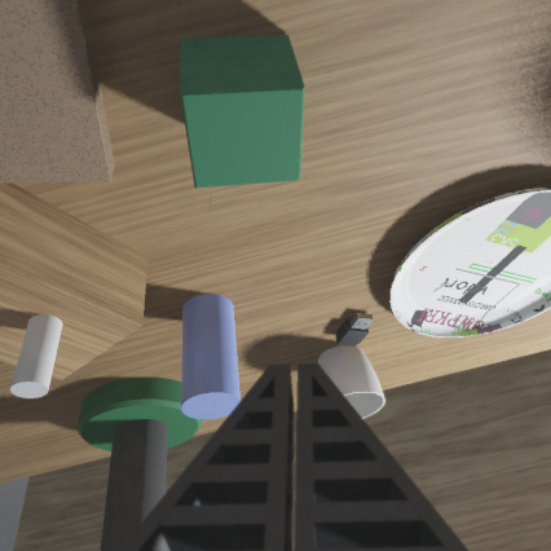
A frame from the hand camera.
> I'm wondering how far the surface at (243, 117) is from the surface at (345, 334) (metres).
roughly 0.211 meters
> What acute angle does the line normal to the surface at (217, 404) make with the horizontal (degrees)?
roughly 90°
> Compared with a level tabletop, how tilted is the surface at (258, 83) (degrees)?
roughly 88°
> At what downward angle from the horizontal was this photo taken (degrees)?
roughly 39°
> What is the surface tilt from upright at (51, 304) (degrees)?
roughly 90°
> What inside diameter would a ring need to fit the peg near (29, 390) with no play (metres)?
roughly 0.014 meters
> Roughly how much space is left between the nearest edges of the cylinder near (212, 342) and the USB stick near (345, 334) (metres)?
roughly 0.080 meters
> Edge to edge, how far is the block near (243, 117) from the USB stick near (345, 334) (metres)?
roughly 0.161 meters
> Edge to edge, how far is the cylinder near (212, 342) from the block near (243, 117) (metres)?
roughly 0.119 meters
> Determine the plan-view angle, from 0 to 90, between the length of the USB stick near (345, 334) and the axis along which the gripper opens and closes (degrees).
roughly 64°
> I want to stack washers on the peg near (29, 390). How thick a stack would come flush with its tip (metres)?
roughly 0.033 meters
